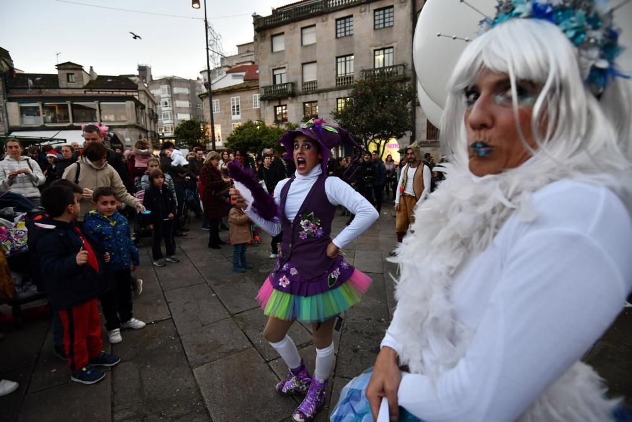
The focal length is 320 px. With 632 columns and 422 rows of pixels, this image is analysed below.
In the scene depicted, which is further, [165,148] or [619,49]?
[165,148]

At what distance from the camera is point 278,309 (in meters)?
2.15

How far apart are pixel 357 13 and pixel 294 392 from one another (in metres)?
25.2

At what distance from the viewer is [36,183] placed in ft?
16.4

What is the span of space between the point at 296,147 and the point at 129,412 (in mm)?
2331

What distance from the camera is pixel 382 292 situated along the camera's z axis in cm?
432

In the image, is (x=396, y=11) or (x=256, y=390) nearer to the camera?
(x=256, y=390)

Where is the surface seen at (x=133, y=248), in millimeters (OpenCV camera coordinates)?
(-2102, 437, 3674)

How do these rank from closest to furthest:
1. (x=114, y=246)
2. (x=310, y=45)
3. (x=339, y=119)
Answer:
(x=114, y=246) → (x=339, y=119) → (x=310, y=45)

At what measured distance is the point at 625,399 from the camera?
2.27 metres

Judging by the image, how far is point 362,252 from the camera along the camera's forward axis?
6141mm

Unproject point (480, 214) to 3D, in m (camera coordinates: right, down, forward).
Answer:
(0.42, 0.01, 0.80)

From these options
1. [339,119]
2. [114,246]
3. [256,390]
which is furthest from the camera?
[339,119]

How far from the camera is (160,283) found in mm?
4719

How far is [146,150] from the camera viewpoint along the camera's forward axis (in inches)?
291

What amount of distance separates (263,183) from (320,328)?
1.39 m

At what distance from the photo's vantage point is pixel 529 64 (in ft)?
2.28

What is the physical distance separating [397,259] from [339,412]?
23.4 inches

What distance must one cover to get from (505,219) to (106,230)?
372 centimetres

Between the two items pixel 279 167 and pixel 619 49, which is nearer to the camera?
pixel 619 49

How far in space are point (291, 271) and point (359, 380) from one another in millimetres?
1118

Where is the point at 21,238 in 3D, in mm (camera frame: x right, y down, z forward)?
(-3405, 315, 3688)

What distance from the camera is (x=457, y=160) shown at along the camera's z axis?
105 centimetres
